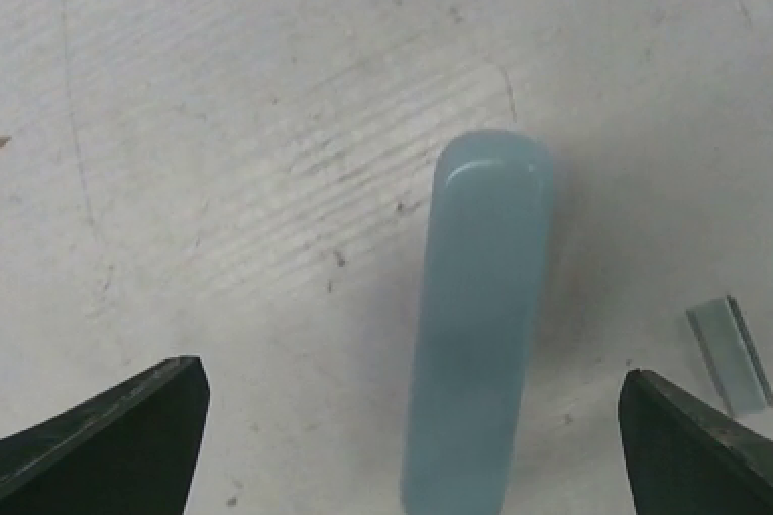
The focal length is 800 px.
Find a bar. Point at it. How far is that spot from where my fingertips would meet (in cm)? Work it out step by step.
Where the fingertips would meet: pixel (409, 385), depth ≈ 14.9 cm
Bar: pixel (483, 332), depth ≈ 19.1 cm
Ahead = object depth - fingertip depth = 19.1 - 14.9 = 4.2 cm
Right of the fingertips ≈ 1.6 cm
Down from the fingertips ≈ -0.8 cm
Distance = √(ahead² + right² + down²) = √(4.2² + 1.6² + (-0.8)²) = 4.6 cm
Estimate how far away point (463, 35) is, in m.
0.224
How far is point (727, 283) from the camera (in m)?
0.227
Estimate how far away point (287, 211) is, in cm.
23.6
